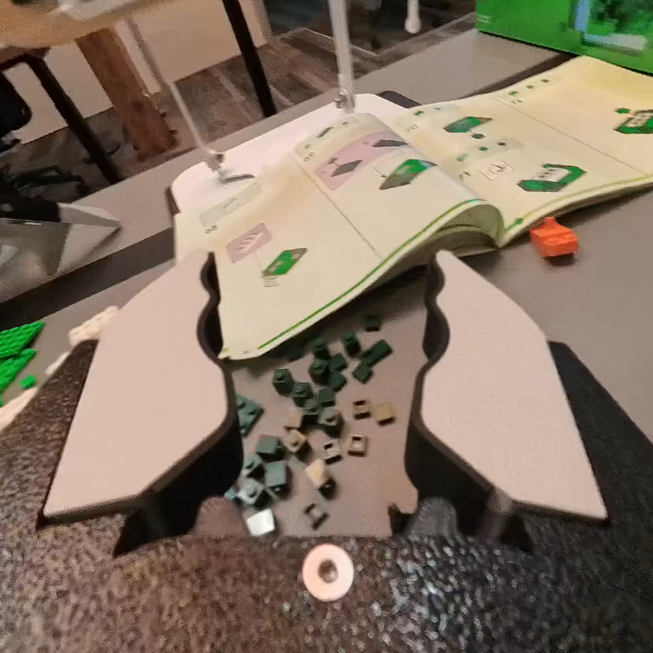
Depth to the orange brick separator located at (x=552, y=239), please.
Options: 12.3 cm | 37.6 cm | 21.5 cm
-> 21.5 cm
The grey table located at (x=633, y=377) is how far from the camera?
Options: 8.2 cm | 80.7 cm | 17.5 cm | 37.6 cm
-> 17.5 cm
What's the additional depth of the spot at (x=439, y=196) compared with the spot at (x=25, y=498)?
Options: 15.7 cm | 9.6 cm
-> 15.7 cm
the depth at the open instruction booklet located at (x=417, y=173)?
Options: 11.9 cm | 48.6 cm | 24.1 cm
-> 24.1 cm
Figure out whether the spot at (x=358, y=327) or the spot at (x=457, y=94) is nearer the camera.
Options: the spot at (x=358, y=327) | the spot at (x=457, y=94)
-> the spot at (x=358, y=327)
Which is the more faraway one, the spot at (x=474, y=221) or the spot at (x=108, y=110)?
Options: the spot at (x=474, y=221) | the spot at (x=108, y=110)
-> the spot at (x=108, y=110)
Report the depth value at the spot at (x=648, y=206).
Options: 22.9 cm | 82.3 cm | 43.5 cm
-> 22.9 cm
